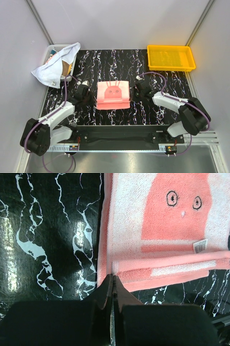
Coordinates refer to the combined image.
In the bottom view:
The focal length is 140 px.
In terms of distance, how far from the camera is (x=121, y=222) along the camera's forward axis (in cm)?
17.1

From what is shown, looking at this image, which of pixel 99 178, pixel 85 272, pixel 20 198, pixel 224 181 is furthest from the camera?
pixel 224 181

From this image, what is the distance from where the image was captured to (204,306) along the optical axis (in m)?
0.33

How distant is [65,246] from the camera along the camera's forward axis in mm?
162

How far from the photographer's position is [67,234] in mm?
159

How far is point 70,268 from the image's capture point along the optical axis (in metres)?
0.17

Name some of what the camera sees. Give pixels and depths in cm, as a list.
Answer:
- turned strip begins (123, 266): 16.0 cm
- pink towel (172, 216): 20.3 cm

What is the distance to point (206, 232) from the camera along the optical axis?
240mm

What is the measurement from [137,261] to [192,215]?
127 mm

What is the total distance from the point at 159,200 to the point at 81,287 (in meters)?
0.15

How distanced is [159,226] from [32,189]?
0.513 feet

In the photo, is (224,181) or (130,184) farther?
(224,181)

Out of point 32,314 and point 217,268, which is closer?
point 32,314

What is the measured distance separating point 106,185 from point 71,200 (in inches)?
1.71

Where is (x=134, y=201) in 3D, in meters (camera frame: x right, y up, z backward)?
(0.024, 0.071, -0.172)

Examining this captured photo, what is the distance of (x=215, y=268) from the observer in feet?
0.76

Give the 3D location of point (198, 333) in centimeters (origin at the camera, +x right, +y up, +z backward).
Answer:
(1.8, -1.6, -3.0)

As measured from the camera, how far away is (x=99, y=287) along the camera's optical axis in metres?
0.10
